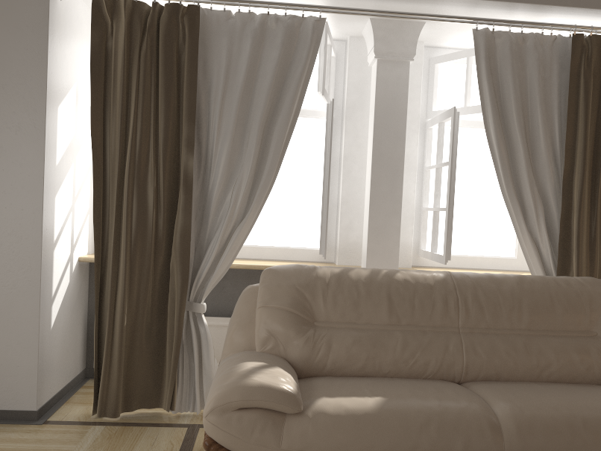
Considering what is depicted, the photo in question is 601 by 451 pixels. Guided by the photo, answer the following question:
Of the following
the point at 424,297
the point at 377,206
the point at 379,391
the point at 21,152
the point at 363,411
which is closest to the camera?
the point at 363,411

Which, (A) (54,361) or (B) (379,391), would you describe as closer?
(B) (379,391)

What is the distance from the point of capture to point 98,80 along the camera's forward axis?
11.4ft

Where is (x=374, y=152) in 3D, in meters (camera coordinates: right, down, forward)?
(0.45, -0.44, 3.99)

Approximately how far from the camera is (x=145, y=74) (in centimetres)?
348

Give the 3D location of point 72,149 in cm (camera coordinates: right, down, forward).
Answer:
(-130, -43, 384)

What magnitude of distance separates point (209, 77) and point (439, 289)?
66.2 inches

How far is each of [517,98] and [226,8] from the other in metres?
1.74

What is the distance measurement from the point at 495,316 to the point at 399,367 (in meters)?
0.51

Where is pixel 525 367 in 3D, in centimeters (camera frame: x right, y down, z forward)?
(97, 61, 282)

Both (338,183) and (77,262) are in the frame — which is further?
(338,183)

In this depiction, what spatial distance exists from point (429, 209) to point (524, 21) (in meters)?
1.27

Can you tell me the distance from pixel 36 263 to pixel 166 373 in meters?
0.89

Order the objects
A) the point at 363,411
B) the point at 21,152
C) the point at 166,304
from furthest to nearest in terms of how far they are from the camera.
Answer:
the point at 166,304 > the point at 21,152 > the point at 363,411

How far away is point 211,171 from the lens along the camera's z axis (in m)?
3.61

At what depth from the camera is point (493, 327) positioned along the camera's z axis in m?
2.90

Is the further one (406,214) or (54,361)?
(406,214)

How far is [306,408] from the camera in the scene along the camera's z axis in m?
2.35

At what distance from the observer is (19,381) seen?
3407 mm

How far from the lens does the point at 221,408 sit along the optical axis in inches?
88.6

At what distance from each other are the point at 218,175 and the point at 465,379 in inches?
65.9

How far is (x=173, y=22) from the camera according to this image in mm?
3507

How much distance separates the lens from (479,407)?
7.84 ft
